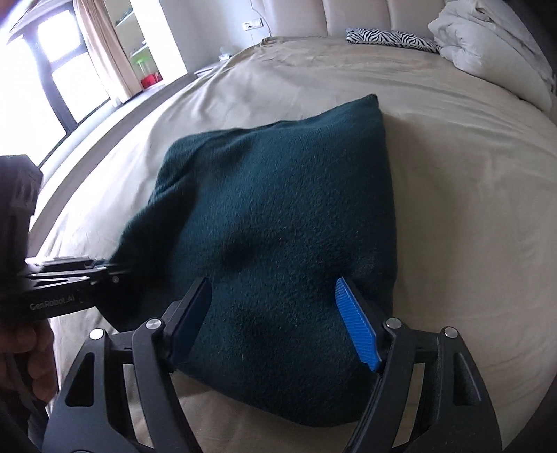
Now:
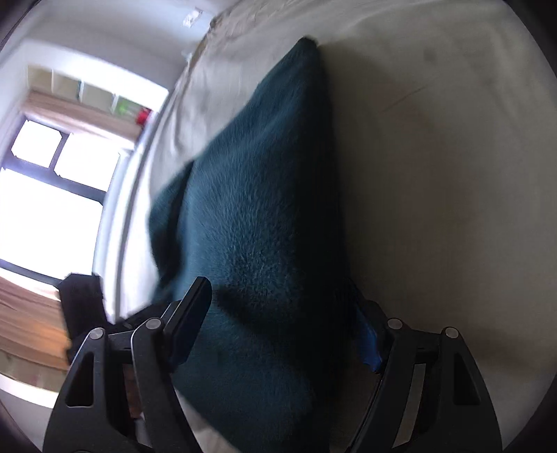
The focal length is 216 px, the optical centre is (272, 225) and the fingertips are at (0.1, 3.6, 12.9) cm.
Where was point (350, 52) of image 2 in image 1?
[400, 126]
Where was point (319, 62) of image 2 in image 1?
[381, 119]
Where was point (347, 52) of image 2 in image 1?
[398, 126]
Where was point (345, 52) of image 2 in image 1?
[397, 125]
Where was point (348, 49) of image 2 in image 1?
[399, 124]
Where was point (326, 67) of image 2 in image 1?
[384, 126]
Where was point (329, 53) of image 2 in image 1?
[386, 119]
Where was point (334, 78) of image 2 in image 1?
[388, 137]
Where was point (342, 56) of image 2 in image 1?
[395, 126]
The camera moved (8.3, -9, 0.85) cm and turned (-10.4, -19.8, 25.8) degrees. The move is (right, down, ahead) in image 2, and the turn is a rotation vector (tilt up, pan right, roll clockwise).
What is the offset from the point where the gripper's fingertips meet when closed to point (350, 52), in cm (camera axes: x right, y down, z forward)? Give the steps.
Match in image 1: (400, 126)
Lens distortion: too large to triangulate
Estimated depth ≈ 13.7 cm
Right of the camera ≈ 6.9 cm
Down from the camera ≈ -15.4 cm
From the fingertips = (right, down, depth) - fingertips = (6.9, -15.4, 13.7) - (0.1, 3.6, 12.9) = (6.8, -19.0, 0.8) cm
Would closing now pinch that exact spot? no
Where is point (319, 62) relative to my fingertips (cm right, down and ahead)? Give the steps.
Match in image 1: (381, 119)
Lens distortion: too large to triangulate
Estimated depth ≈ 15.5 cm
Right of the camera ≈ 4.4 cm
Down from the camera ≈ -15.2 cm
From the fingertips = (right, down, depth) - fingertips = (4.4, -15.2, 15.5) - (0.1, 3.6, 12.9) = (4.3, -18.8, 2.6) cm
Would closing now pinch that exact spot? no
